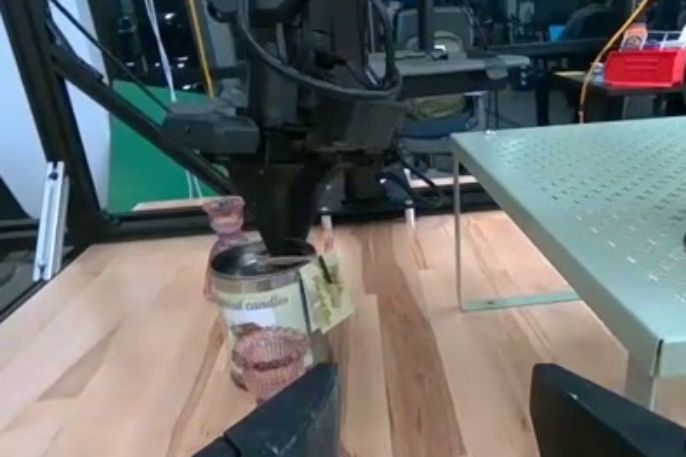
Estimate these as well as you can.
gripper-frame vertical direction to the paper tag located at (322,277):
down
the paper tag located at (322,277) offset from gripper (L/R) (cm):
5.6 left
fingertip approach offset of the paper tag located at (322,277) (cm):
27.8
